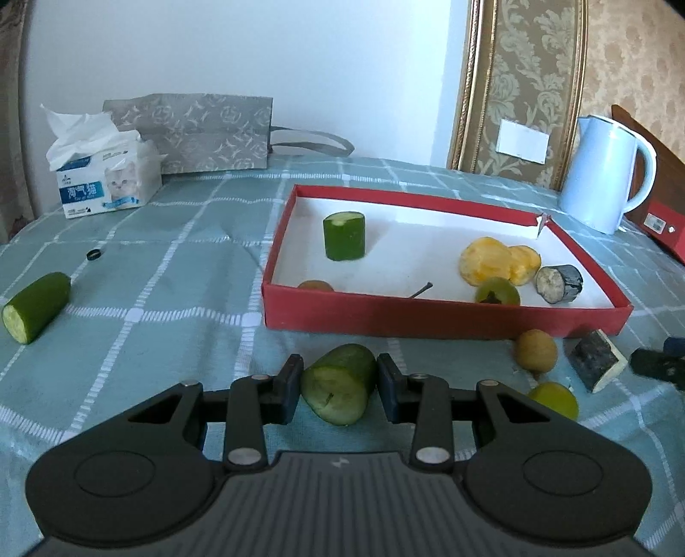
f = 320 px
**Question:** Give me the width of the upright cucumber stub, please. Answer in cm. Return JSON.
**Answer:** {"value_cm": 3.3}

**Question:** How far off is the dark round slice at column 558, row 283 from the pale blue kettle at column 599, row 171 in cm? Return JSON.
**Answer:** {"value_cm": 44.5}

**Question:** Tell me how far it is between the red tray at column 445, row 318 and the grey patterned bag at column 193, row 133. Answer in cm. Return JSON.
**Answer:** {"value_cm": 44.1}

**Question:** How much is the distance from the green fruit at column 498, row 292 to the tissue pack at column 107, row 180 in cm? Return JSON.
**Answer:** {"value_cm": 42.3}

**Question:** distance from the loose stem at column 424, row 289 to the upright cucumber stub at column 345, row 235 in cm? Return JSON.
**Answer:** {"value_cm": 7.4}

